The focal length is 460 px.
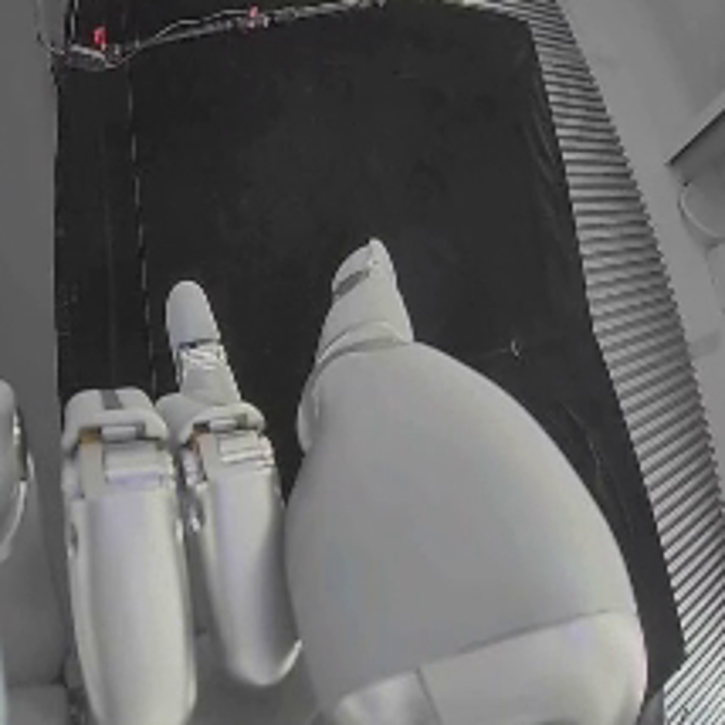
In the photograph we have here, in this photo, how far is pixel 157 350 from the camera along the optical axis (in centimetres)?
80.7

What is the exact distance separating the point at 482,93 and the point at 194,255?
875 mm

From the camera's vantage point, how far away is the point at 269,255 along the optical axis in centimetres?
91.2

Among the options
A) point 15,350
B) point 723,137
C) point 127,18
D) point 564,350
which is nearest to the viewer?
point 15,350

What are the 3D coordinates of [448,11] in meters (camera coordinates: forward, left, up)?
(1.181, -0.268, 0.822)

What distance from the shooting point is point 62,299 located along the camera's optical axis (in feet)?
2.450

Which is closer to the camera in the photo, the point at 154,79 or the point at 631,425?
the point at 154,79

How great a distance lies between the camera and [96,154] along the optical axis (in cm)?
79.5

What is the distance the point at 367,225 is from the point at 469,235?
277mm

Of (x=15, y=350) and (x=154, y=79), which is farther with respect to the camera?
(x=154, y=79)

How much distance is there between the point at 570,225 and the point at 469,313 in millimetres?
480

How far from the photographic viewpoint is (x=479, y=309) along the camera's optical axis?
1.086m

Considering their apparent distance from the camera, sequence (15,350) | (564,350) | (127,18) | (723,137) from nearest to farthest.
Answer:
(15,350)
(127,18)
(564,350)
(723,137)

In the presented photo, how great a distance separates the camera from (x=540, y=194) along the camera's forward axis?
1.231m

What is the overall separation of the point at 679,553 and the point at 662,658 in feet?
0.937

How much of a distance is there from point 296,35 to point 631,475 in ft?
4.363

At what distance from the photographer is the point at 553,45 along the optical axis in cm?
150.2

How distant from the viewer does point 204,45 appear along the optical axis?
2.950 ft

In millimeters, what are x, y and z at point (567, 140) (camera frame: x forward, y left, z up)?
(1404, -707, 596)

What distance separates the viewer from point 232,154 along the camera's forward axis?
90.6 cm

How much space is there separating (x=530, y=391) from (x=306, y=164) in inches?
27.42

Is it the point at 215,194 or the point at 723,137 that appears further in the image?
the point at 723,137

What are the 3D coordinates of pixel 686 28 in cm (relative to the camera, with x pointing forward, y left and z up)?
(200.6, -191.1, 151.0)
